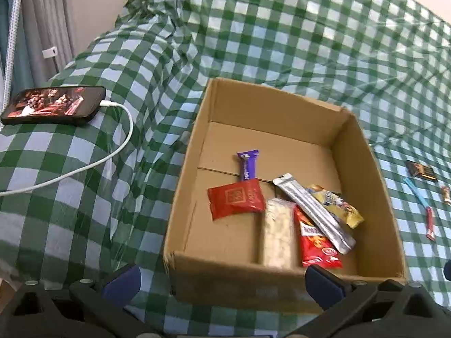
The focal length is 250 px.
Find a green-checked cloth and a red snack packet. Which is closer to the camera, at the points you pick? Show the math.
Green-checked cloth: at (353, 44), depth: about 53.1 cm
Red snack packet: at (238, 197), depth: about 36.5 cm
Depths: 36.5 < 53.1
Closer to the camera: red snack packet
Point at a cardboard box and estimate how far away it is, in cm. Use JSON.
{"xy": [310, 139], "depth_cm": 49.4}
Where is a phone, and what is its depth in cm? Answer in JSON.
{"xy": [68, 105], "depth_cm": 26.9}
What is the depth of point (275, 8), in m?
0.502
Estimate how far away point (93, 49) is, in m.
0.389
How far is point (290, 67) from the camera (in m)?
0.596
